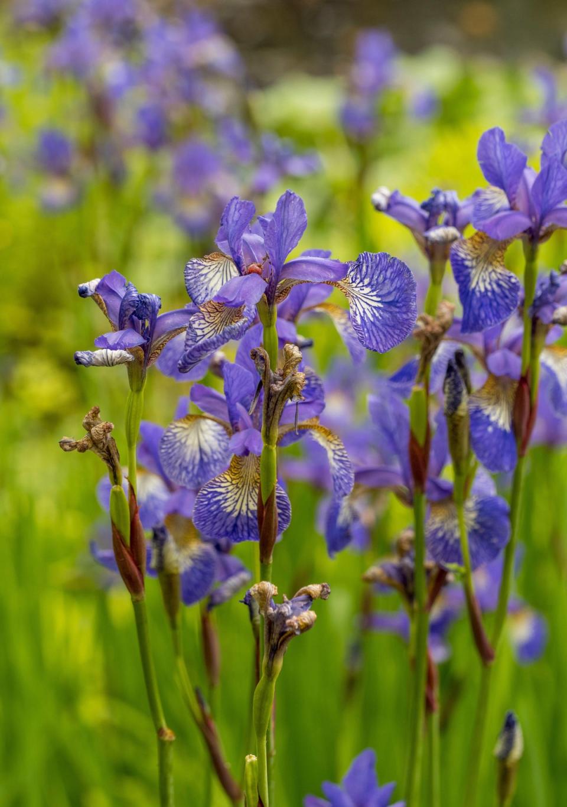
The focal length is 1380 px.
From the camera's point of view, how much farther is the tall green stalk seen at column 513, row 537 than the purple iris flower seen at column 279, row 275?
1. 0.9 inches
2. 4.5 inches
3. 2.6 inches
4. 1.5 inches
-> 3.
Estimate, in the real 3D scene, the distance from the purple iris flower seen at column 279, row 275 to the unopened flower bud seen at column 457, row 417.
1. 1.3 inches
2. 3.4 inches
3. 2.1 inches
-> 2.
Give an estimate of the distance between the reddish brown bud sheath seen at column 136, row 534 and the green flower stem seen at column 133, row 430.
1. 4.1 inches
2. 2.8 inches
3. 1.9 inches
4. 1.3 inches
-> 4.
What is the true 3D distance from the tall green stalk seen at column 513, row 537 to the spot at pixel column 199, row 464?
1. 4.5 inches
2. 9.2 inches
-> 1.
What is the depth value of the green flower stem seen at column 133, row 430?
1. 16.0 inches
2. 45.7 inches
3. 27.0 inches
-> 1.
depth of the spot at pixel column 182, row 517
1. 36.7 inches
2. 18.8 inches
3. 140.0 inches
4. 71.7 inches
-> 2.
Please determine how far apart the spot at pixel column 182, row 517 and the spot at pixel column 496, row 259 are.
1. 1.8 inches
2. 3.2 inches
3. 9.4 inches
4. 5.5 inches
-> 4.
